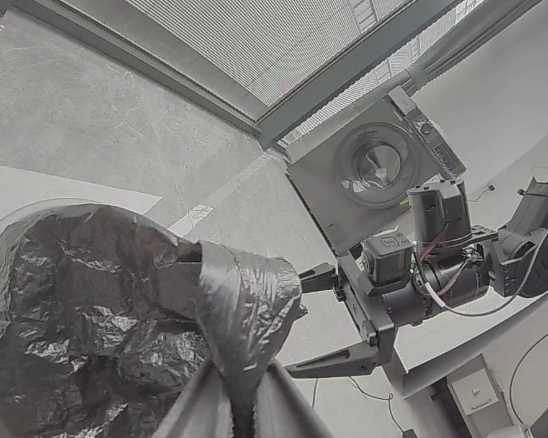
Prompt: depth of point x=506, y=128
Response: Point x=506, y=128 sits about 1.76 m away.

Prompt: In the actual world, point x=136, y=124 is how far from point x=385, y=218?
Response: roughly 1.31 m

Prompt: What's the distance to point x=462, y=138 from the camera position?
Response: Point x=462, y=138 sits about 1.87 m away.

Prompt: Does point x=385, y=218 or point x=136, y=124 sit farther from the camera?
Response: That would be point x=385, y=218.

